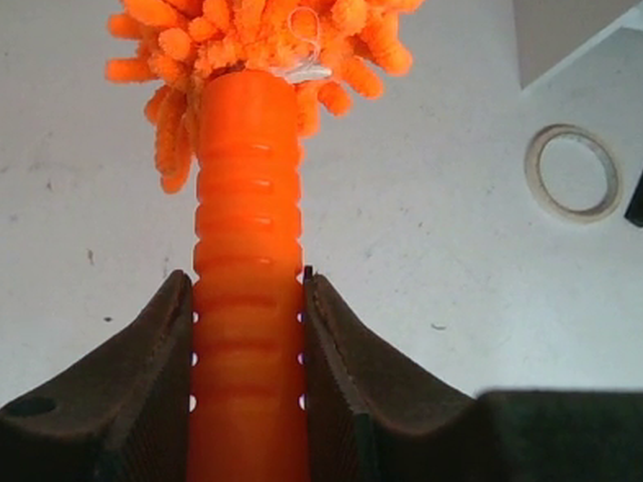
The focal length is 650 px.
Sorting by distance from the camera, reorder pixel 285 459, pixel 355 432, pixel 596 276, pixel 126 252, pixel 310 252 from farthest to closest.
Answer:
pixel 596 276
pixel 310 252
pixel 126 252
pixel 285 459
pixel 355 432

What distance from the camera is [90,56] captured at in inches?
19.53

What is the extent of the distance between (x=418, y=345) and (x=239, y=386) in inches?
16.41

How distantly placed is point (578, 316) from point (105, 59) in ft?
1.480

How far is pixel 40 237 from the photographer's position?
455 millimetres

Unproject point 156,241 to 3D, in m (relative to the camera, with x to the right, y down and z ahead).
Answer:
(-0.126, 0.000, 0.481)

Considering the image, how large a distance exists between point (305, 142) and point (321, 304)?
1.396 feet

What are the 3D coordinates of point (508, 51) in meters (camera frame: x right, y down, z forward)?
(0.175, -0.180, 0.618)

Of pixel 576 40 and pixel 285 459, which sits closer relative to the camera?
pixel 285 459

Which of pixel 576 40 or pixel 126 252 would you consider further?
pixel 576 40

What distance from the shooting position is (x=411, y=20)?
23.39 inches

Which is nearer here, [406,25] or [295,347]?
[295,347]

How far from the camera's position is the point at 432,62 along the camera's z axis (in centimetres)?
59.1

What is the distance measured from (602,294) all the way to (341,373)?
55.3 centimetres

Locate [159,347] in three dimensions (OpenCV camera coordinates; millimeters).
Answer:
(-25, 16, 97)

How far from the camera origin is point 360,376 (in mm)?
88

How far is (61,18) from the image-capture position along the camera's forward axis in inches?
19.50

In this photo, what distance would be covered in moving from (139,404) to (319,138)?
479 millimetres

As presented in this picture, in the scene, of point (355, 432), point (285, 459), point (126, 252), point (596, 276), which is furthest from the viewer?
point (596, 276)

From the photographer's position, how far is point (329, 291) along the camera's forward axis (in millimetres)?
131

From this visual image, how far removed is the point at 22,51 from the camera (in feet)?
1.575

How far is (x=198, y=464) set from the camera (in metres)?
0.119

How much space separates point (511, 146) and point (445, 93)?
0.247 feet
